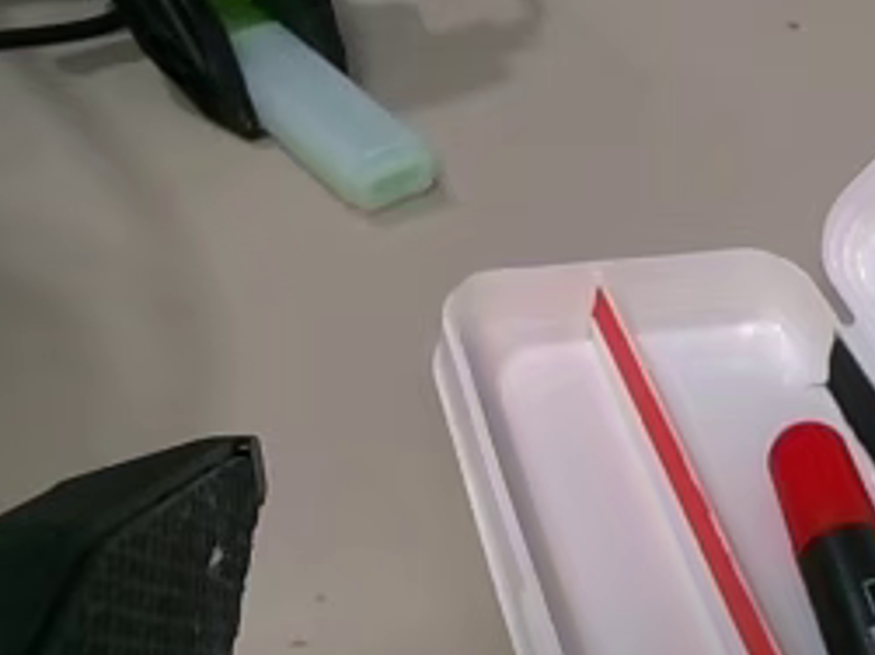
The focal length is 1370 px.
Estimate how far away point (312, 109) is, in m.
0.369
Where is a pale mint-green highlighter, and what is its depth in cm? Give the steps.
Pixel: (329, 123)
Edge pixels: (274, 137), (333, 68)
Size in pixels = √((333 - 274)² + (137 - 68)²) = 91 px
Real size ≈ 2.6 cm
Distance from the camera = focal length × real size / size in pixels = 1370 × 2.6 / 91 = 39.1 cm
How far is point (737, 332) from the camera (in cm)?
33.3
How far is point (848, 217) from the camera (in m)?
0.327
